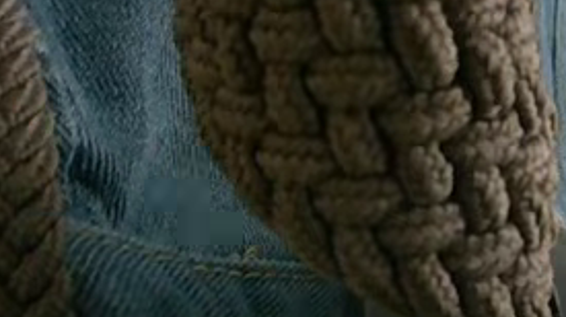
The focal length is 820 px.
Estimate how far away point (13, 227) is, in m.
0.088
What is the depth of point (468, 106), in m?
0.058
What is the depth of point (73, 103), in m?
0.105
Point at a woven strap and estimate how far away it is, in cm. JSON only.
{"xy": [373, 106], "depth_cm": 5.7}
